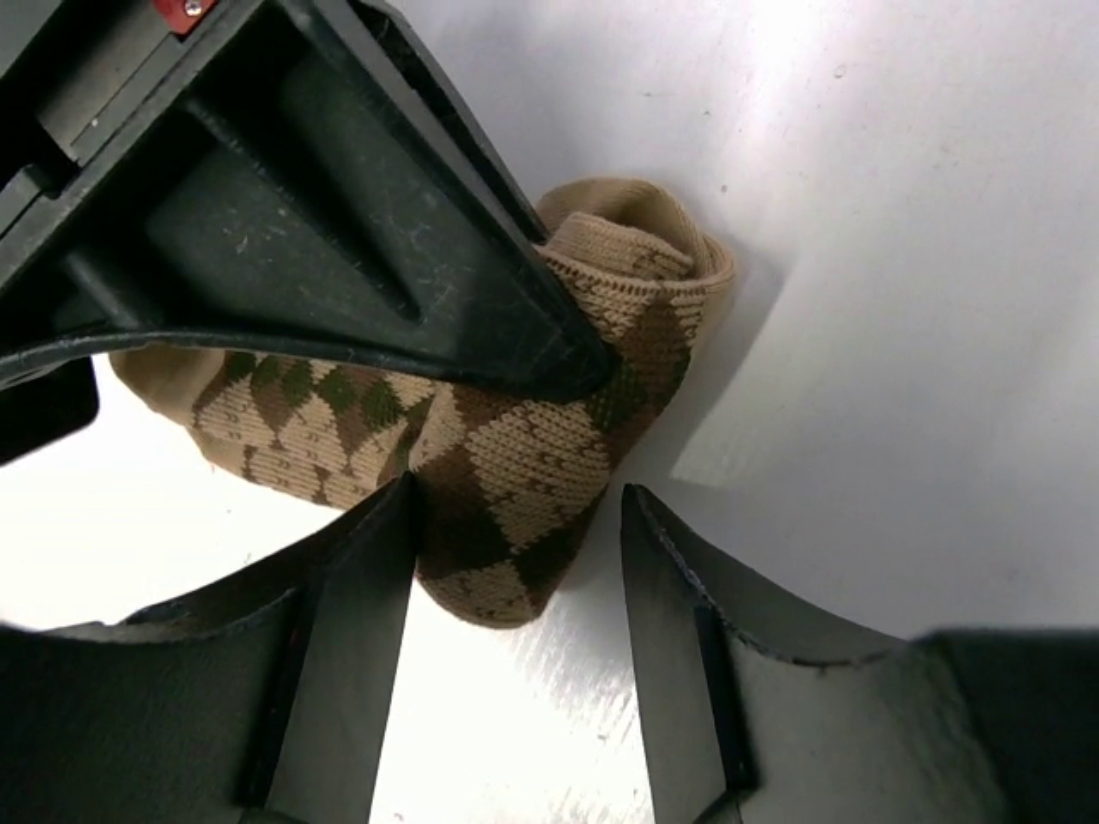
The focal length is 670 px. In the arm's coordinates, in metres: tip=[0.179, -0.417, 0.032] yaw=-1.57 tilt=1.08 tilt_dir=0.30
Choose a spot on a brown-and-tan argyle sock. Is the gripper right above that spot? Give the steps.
Brown-and-tan argyle sock: at (512, 472)
Where the gripper would land: (520, 496)
Error right in the image ≈ 0.008 m
Error up in the image ≈ 0.005 m
Image right, in the arm's axes = (cos(yaw), sin(yaw)) = (cos(-1.57), sin(-1.57)) = (0.001, -1.000)
Image up, in the arm's axes = (-sin(yaw), cos(yaw)) = (1.000, 0.001)
Move = error right * image right + error up * image up = 0.008 * (0.001, -1.000) + 0.005 * (1.000, 0.001) = (0.005, -0.008) m
Target = tip + move = (0.179, -0.417) + (0.005, -0.008) = (0.184, -0.425) m
Distance to move = sqrt(0.005^2 + (-0.008)^2) = 0.009 m
Lined up (within 0.02 m)? 0.009 < 0.02, so yes
